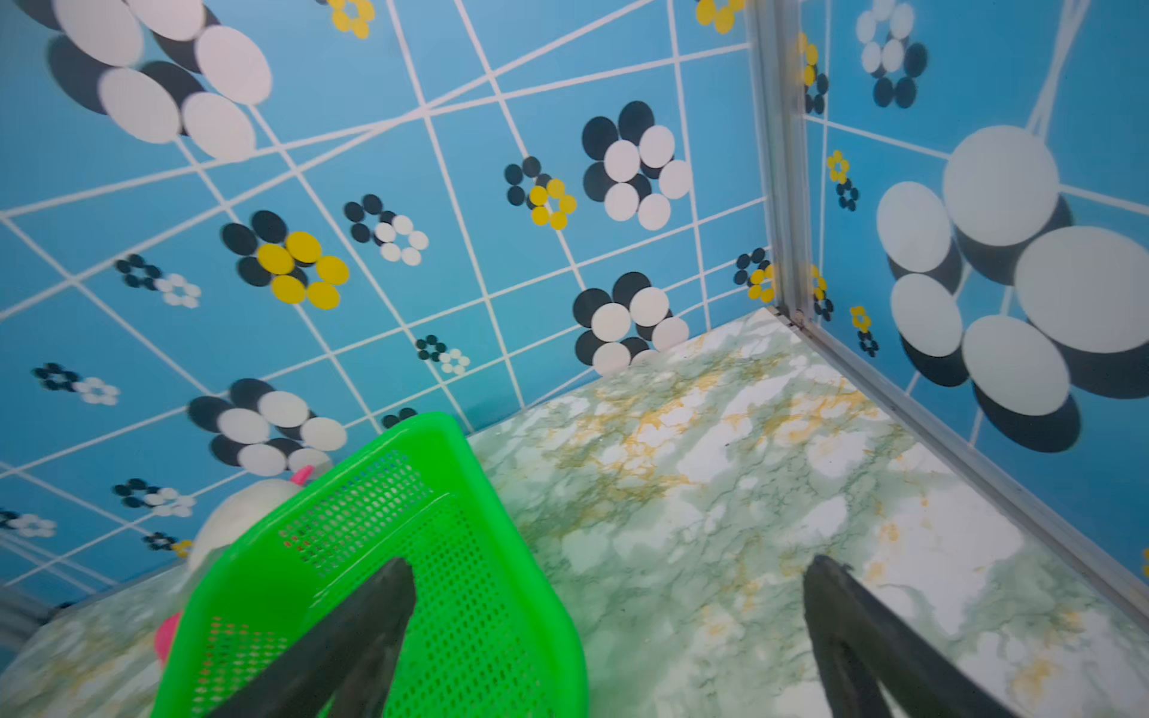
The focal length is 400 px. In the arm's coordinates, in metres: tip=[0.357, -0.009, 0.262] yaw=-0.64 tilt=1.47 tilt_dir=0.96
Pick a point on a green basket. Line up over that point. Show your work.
Green basket: pixel (492, 649)
Where the gripper would land: below the image
Gap right in the image ≈ -0.181 m
Gap up in the image ≈ 0.099 m
Image right, in the arm's axes = (cos(yaw), sin(yaw)) = (cos(-0.64), sin(-0.64)) = (0.802, -0.597)
Image up, in the arm's axes = (-sin(yaw), cos(yaw)) = (0.597, 0.802)
Move = gap right · image right + gap up · image up = -0.181 · (0.802, -0.597) + 0.099 · (0.597, 0.802) = (-0.086, 0.187) m
Target = tip + move = (0.357, -0.009) + (-0.086, 0.187) = (0.271, 0.178) m
Length of the move = √((-0.086)² + 0.187²) = 0.206 m
Lined up before the move (within 0.02 m)? 0.206 ≥ 0.02, so no
